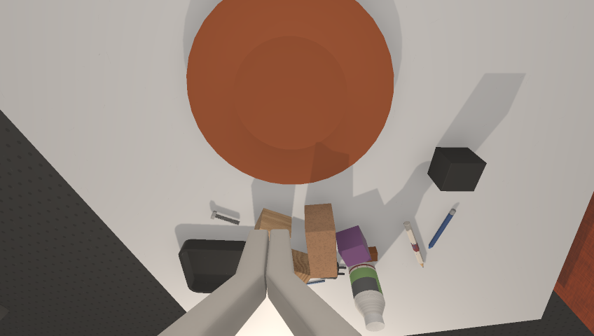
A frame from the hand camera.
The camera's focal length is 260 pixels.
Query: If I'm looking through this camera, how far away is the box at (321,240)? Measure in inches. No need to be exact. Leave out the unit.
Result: 15
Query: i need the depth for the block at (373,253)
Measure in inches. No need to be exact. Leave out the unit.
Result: 18
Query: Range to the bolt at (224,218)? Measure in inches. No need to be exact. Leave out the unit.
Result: 17
